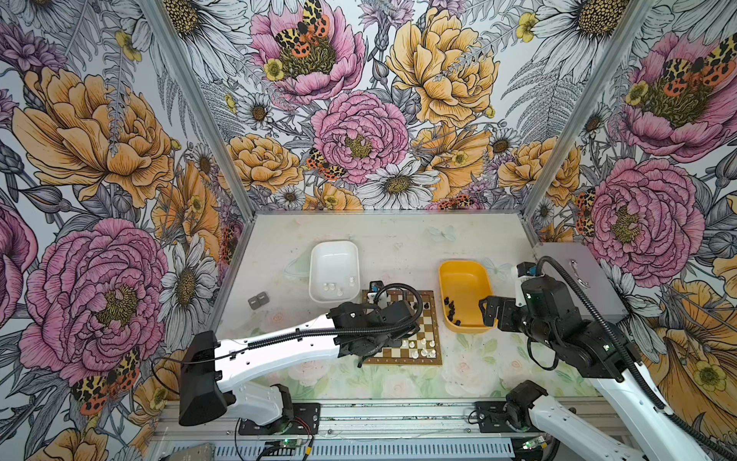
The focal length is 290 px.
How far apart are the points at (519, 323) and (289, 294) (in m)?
0.731
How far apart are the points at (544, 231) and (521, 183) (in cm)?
21.6
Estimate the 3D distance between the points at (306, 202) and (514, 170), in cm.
86.1
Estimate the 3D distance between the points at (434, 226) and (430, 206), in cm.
13.0
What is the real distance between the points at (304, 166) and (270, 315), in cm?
55.6
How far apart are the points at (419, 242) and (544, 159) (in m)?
0.563
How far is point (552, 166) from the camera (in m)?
1.088
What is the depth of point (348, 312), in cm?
51.0
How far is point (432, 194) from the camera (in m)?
1.228
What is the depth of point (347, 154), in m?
1.076
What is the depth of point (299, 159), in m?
1.097
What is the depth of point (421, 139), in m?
1.036
